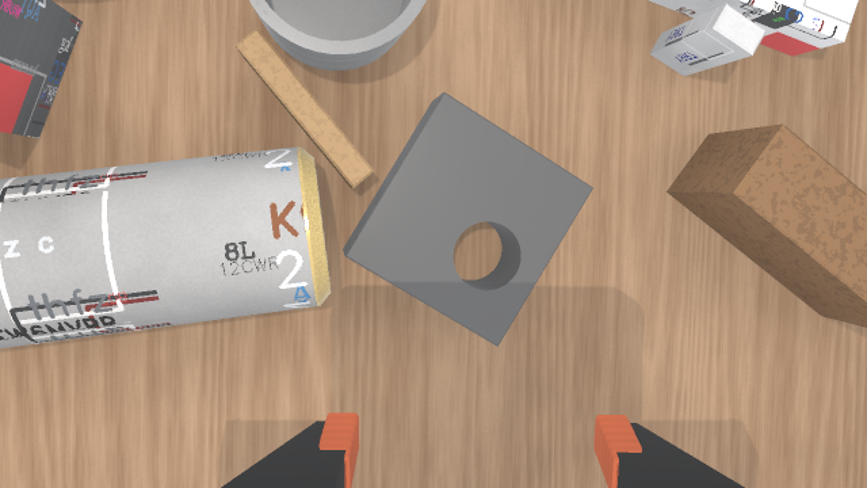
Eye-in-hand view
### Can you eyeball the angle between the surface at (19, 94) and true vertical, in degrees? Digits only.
0

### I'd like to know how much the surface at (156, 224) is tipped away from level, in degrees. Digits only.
16

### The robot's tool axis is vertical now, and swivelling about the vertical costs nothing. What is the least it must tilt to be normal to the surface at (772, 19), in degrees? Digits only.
88

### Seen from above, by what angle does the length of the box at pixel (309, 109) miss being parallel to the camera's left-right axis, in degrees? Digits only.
51

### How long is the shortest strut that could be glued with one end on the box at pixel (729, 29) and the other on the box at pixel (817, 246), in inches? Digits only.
1

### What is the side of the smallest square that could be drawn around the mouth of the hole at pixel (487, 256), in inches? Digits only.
1

